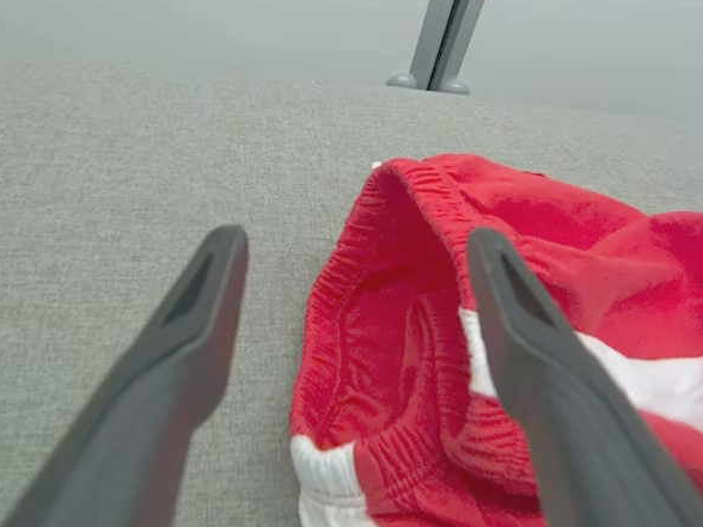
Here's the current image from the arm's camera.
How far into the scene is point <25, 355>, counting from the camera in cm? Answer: 19.9 centimetres.
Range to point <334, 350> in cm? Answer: 20.7 centimetres.
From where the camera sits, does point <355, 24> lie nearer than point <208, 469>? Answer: No.
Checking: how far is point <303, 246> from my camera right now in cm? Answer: 25.7 centimetres.
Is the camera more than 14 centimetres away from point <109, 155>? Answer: Yes.
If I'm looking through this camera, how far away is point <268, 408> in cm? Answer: 20.0 centimetres.
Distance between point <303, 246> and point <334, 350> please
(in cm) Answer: 6.4 centimetres.
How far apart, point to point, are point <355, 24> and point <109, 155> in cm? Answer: 44.9 centimetres.
